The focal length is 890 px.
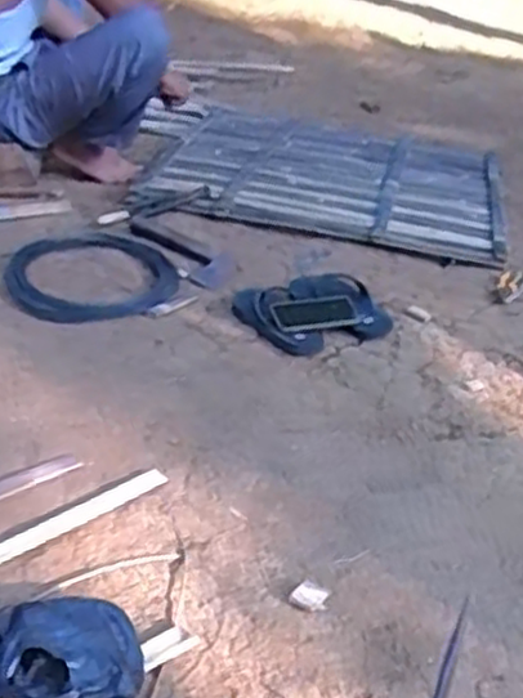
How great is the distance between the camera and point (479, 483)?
135.7 cm

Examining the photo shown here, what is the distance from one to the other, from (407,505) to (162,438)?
15.98 inches

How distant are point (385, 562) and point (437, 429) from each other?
1.195 feet

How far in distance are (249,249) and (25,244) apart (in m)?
0.48

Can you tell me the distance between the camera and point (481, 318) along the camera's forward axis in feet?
6.09

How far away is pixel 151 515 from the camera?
49.32 inches

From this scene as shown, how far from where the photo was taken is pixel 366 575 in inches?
45.34

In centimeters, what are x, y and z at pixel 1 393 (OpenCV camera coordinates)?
(-44.2, 8.0, 152.0)

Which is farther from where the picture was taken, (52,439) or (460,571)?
(52,439)

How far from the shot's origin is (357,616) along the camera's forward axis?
1.09 meters

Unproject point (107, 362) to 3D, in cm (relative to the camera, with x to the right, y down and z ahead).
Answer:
(-27.3, 2.9, 159.3)

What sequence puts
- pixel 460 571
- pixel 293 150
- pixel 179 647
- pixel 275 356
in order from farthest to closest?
1. pixel 293 150
2. pixel 275 356
3. pixel 460 571
4. pixel 179 647

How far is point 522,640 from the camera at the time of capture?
105.4cm

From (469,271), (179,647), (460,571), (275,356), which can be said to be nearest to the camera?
(179,647)

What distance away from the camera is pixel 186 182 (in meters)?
2.25

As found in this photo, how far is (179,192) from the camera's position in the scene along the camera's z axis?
2199 millimetres

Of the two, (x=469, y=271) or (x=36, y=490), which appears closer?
(x=36, y=490)

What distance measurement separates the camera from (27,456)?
1.35 m

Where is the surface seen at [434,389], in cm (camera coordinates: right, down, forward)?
(30.6, 7.6, 157.3)

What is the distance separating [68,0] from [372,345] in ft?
3.99

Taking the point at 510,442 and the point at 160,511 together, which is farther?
the point at 510,442

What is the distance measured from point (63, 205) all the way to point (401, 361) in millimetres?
936

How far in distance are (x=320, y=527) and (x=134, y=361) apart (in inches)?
20.70
